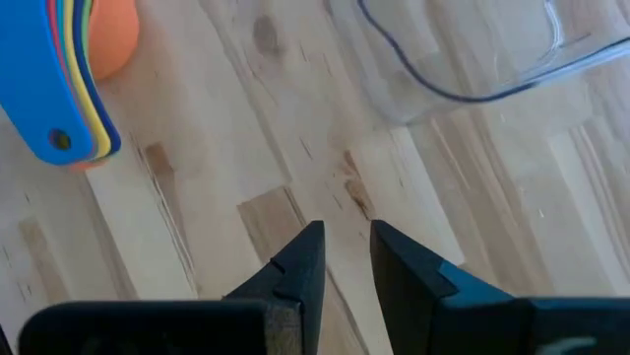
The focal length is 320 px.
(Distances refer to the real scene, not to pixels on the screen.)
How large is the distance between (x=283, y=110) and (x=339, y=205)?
7.7 cm

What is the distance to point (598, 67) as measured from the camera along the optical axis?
22.7 cm

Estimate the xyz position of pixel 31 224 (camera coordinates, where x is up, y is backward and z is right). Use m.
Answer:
(-0.032, -0.222, -0.204)

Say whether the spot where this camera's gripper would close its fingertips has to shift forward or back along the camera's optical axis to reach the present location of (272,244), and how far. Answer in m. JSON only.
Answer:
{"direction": "forward", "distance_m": 0.114}

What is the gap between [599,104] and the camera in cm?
22.6

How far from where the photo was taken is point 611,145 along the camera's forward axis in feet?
0.741

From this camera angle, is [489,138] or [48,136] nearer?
[48,136]

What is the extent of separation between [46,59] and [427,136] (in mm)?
222

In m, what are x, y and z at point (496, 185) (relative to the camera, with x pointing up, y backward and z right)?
(-0.005, -0.225, 0.124)

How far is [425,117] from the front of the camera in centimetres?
22.5

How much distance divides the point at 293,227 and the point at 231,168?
6.0cm

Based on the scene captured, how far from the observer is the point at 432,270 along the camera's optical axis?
7.0cm

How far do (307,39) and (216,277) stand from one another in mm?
179

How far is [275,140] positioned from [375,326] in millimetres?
148

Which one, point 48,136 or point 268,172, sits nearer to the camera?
point 48,136

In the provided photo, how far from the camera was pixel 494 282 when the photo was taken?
22.3 cm

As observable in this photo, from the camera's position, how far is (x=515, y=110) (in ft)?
0.741

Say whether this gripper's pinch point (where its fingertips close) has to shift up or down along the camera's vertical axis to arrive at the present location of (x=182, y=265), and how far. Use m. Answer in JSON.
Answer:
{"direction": "down", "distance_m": 0.042}

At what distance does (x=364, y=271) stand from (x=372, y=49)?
0.156 m

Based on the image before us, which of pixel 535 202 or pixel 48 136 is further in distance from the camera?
pixel 535 202

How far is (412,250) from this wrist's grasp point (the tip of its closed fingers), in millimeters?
30

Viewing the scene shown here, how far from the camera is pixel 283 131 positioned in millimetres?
225

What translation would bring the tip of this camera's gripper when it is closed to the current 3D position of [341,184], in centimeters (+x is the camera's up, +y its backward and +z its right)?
(1.4, -11.5, 0.3)

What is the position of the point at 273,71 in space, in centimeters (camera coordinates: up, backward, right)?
(7.5, -22.6, -3.4)

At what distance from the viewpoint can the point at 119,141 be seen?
182 mm
